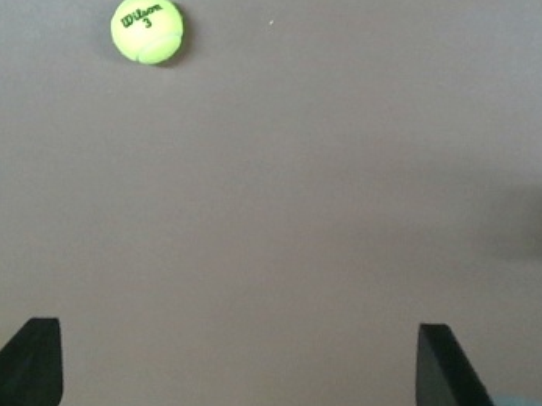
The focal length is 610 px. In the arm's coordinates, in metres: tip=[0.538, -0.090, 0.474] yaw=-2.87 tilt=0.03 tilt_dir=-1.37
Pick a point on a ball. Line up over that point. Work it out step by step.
Ball: pixel (146, 27)
Going straight down, the gripper lands at: (268, 160)
Error right in the image ≈ -0.112 m
Error up in the image ≈ 0.135 m
Image right, in the arm's axes = (cos(yaw), sin(yaw)) = (cos(-2.87), sin(-2.87)) = (-0.963, -0.268)
Image up, in the arm's axes = (-sin(yaw), cos(yaw)) = (0.268, -0.963)
Move = error right · image right + error up · image up = -0.112 · (-0.963, -0.268) + 0.135 · (0.268, -0.963) = (0.144, -0.100) m
Target = tip + move = (0.538, -0.090) + (0.144, -0.100) = (0.682, -0.190) m
Distance to move = √(0.144² + (-0.100)²) = 0.175 m
Already lined up (within 0.02 m)? 0.175 ≥ 0.02, so no
